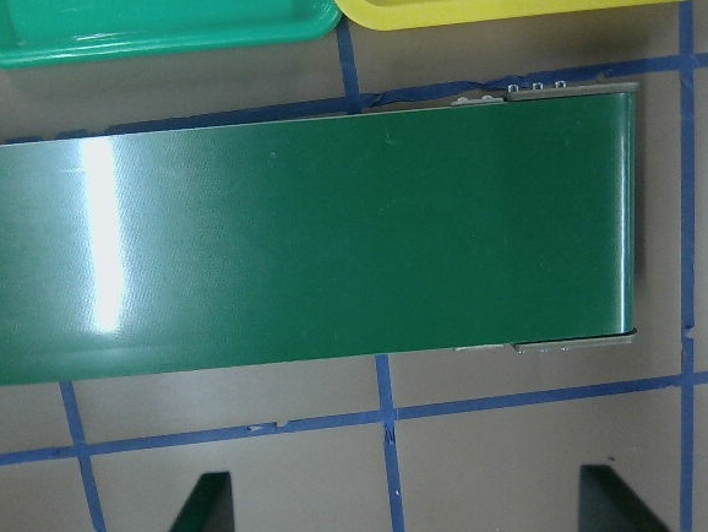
How much further from the camera does point <80, 527> appear to be than point <218, 38>?
Answer:
~0.097 metres
Can you tell how far point <598, 406> is from the camera?
Answer:
~0.449 metres
Tell me the distance between the camera and point <79, 276>.
Answer:
~0.358 metres
Tell me the distance from the viewpoint to point <429, 338>.
Answer:
~0.364 metres
i need the depth for point <393, 19>
Answer:
~0.366 metres
In this picture, how far from the camera is point <196, 311>?
Answer:
~0.362 metres
Estimate the true distance between point <79, 276> and point <80, 527>.
Answer:
~0.243 metres
How far is point <598, 406> from point <196, 311>?
Answer:
~0.317 metres
